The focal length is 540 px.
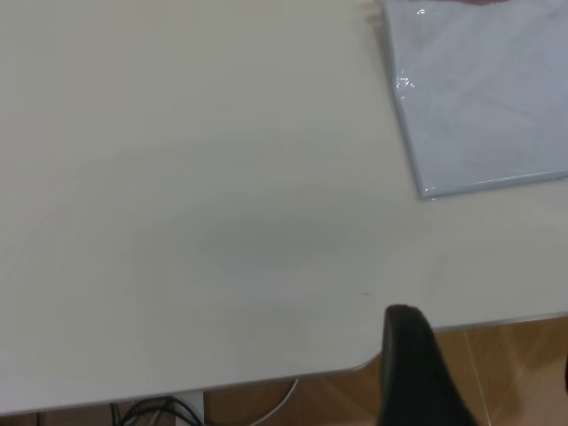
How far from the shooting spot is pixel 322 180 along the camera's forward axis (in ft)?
1.702

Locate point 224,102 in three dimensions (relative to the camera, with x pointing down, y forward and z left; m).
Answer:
(-0.120, 0.556, 0.066)

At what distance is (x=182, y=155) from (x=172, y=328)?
17.0cm

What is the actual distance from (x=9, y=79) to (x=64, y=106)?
0.073 metres

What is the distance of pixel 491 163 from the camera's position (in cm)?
52.0

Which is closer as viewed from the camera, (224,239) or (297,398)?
(224,239)

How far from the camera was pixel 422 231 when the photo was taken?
0.496 m

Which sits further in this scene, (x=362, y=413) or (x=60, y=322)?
(x=362, y=413)

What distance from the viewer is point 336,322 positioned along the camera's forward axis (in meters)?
0.462

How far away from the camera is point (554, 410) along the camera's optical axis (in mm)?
1215

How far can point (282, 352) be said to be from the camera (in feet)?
1.482

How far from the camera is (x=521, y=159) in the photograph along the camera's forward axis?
521mm

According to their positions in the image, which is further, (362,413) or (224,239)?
(362,413)

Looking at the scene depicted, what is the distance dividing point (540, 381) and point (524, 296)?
0.905 m

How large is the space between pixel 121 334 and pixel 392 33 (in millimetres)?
404

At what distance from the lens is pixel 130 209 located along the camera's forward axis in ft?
1.668

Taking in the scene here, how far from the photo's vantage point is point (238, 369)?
0.446 meters

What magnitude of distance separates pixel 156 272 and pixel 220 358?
0.318 feet

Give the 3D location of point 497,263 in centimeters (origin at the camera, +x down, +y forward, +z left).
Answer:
(3.9, 48.3, -18.3)

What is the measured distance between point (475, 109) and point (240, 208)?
0.251m

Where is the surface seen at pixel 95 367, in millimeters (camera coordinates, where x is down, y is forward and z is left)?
(122, 449, 159)
